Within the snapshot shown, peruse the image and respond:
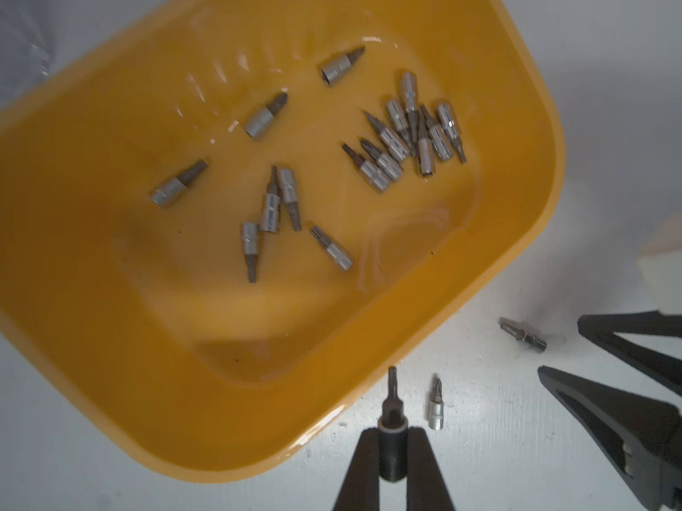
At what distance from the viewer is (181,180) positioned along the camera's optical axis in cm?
17.8

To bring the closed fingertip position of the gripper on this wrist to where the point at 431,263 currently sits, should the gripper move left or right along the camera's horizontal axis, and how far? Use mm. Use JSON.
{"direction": "right", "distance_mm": 52}

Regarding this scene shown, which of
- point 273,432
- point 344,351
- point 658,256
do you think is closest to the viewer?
point 658,256

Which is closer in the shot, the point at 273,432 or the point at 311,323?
the point at 273,432

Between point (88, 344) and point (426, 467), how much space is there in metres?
0.15

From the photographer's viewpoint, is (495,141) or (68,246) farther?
(495,141)

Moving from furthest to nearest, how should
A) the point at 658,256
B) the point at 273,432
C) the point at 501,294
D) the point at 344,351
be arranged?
the point at 501,294
the point at 344,351
the point at 273,432
the point at 658,256

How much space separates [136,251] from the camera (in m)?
0.18

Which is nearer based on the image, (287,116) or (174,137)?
(174,137)

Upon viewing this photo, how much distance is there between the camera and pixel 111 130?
0.14 metres

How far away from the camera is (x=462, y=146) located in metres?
0.19

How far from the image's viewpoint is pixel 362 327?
0.598ft

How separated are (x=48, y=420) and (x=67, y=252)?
0.11 metres

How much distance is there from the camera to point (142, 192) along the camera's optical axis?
0.579ft

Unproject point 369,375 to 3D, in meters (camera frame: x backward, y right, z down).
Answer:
(-0.134, 0.014, 0.054)

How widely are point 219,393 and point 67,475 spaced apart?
104 mm

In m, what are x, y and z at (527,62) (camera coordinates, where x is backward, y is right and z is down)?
(-0.137, 0.094, -0.090)

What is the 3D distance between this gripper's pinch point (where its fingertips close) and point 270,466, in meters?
0.06

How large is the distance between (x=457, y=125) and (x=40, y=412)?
306mm

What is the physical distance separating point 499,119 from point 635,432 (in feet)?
0.55

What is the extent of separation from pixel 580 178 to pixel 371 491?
0.860 ft

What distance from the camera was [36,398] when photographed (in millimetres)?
183

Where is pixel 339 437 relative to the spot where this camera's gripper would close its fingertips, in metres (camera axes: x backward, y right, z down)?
(-0.106, -0.009, 0.067)

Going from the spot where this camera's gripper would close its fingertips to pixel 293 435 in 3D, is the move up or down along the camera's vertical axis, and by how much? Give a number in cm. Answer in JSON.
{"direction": "down", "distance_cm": 2.5}

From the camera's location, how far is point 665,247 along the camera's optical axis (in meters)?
0.09

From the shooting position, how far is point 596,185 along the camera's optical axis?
214 millimetres

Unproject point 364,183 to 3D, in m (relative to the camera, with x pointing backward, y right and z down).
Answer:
(-0.195, 0.018, -0.045)
